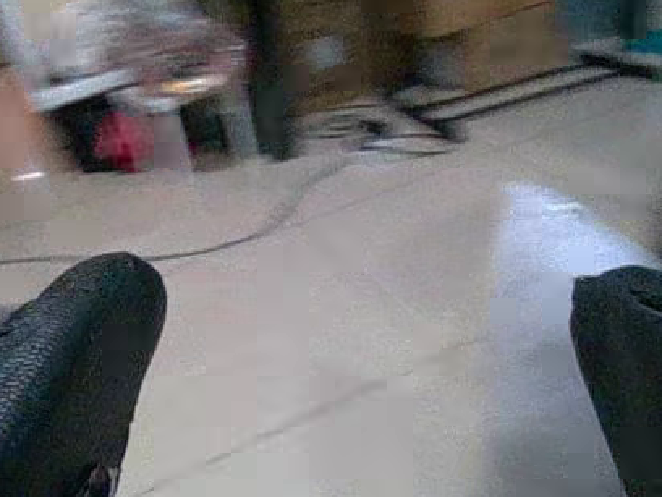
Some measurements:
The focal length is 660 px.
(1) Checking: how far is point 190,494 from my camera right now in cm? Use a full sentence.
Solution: The distance between the lens and point 190,494 is 87.5cm.
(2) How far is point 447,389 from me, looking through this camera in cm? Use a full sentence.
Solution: Looking through the camera, point 447,389 is about 95.3cm away.
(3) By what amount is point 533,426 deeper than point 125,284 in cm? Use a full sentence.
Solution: Behind point 125,284, at a greater camera distance, sits point 533,426, by 47.7cm.
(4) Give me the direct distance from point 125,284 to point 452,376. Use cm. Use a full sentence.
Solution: distance from point 125,284 to point 452,376 is roughly 92.7cm
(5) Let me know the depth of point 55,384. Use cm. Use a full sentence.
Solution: Along the camera's viewing axis, point 55,384 is 6.6cm out.
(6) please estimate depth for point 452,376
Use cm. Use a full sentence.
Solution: In this image, the depth of point 452,376 is roughly 97.3cm.
